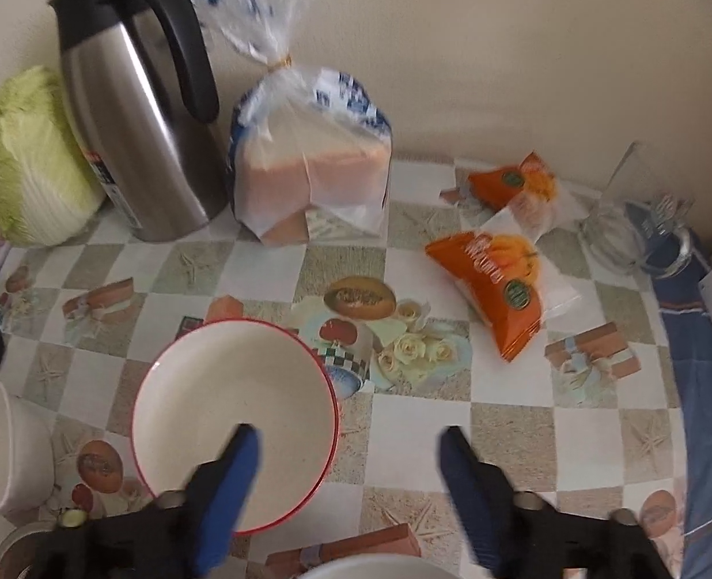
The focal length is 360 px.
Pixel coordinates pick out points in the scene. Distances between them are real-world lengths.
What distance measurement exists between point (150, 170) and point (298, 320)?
183mm

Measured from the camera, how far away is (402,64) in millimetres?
296

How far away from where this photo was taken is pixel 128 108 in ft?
0.679

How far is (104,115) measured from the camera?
0.203m

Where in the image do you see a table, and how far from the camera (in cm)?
[512, 425], 21.3 cm

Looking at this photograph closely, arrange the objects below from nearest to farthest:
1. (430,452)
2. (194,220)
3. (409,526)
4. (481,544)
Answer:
(481,544) < (409,526) < (430,452) < (194,220)

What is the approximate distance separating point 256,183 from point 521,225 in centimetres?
22.1

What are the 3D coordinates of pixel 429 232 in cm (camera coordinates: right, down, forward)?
(6.5, -5.2, 30.8)

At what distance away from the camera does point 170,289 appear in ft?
0.911

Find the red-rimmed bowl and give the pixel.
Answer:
(236, 419)

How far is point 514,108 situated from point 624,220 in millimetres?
165

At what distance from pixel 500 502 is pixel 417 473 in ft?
0.473

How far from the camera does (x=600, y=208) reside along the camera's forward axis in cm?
29.9

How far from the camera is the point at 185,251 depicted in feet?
0.994

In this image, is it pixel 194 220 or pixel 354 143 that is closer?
pixel 354 143

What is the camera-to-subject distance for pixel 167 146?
248 millimetres

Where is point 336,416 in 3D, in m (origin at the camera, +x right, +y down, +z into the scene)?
(-0.009, 0.060, 0.161)

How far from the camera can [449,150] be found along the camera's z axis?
0.370 metres

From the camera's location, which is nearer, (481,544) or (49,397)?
(481,544)
